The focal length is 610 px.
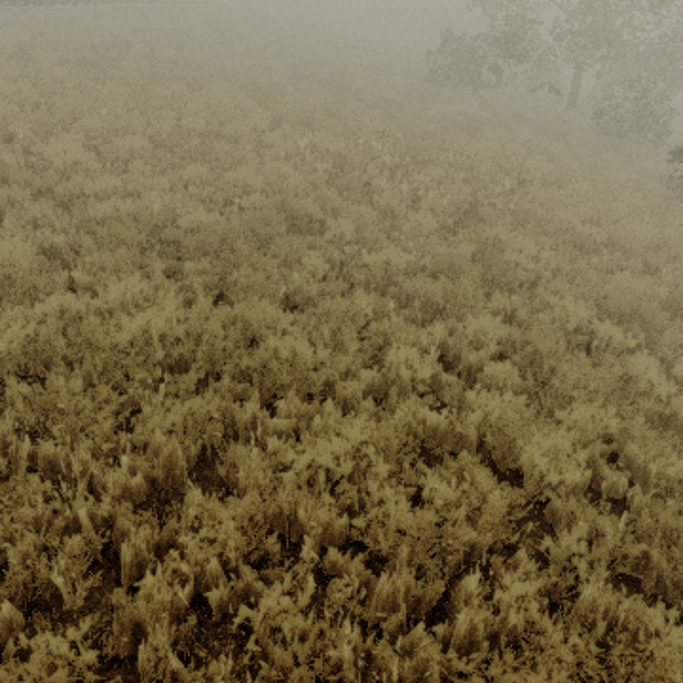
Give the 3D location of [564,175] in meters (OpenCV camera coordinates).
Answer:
(5.26, -3.93, 13.79)

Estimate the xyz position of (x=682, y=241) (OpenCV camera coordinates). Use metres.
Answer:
(6.23, -1.84, 10.71)

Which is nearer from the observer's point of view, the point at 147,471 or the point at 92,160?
the point at 147,471

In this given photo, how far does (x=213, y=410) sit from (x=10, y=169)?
6.39 metres

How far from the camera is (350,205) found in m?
9.71

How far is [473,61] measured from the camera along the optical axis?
26103 mm

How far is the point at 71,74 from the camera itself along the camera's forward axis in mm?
15088

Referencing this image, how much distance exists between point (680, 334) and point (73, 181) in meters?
9.04

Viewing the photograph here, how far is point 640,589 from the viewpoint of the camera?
4585mm

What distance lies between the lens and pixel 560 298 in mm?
8024

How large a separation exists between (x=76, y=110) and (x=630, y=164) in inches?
596

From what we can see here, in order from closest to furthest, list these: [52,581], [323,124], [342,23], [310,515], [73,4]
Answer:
1. [52,581]
2. [310,515]
3. [323,124]
4. [73,4]
5. [342,23]

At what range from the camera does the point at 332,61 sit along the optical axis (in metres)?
26.7

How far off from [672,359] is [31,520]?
700cm

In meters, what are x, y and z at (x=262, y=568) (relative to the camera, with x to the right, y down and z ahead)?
(-0.52, 1.52, 4.27)

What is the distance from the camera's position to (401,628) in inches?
154

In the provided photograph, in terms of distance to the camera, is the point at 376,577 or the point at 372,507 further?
the point at 372,507

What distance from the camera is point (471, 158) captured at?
1271 cm

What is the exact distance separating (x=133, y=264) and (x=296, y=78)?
54.3 feet

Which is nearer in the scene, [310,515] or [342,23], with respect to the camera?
[310,515]

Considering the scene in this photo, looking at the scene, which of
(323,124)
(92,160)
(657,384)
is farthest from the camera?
(323,124)

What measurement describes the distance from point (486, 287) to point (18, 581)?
20.4 ft
